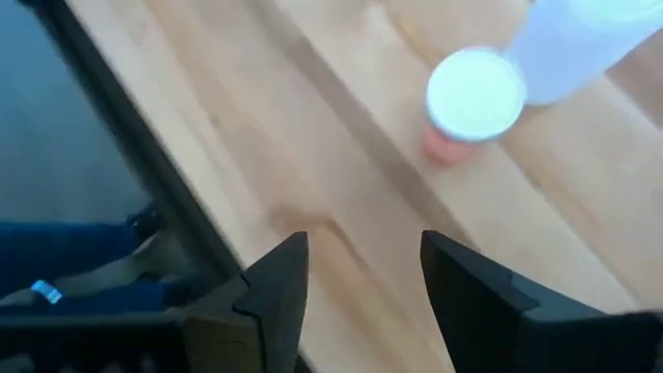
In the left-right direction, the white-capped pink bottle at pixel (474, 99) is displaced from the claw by 2.6 centimeters right.
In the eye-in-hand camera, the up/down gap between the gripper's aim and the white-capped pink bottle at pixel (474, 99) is 4.6 centimeters up.
